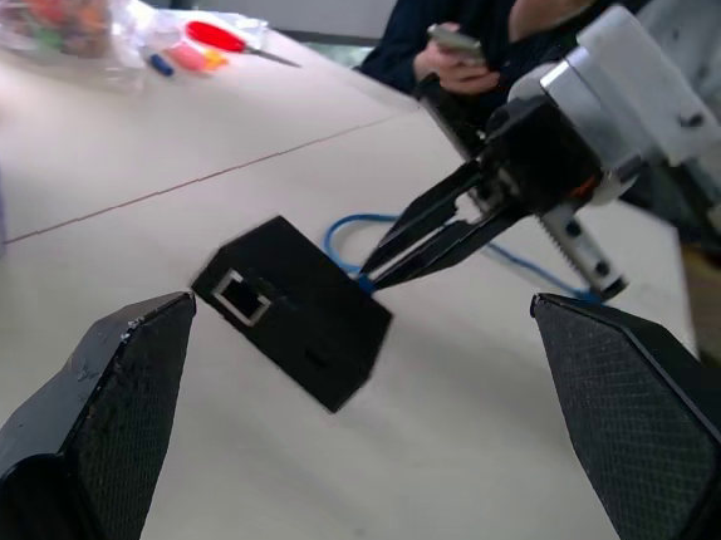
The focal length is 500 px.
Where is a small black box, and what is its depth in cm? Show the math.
Location: (273, 285)
Edge pixels: (228, 245), (371, 371)
Size in pixels = √((371 - 228)² + (371 - 245)²) = 191 px
Real size ≈ 6.4 cm
Depth = focal length · real size / size in pixels = 500 · 6.4 / 191 = 16.8 cm
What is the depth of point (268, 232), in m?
0.183
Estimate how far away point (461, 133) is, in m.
0.224
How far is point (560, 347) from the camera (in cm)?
9.2
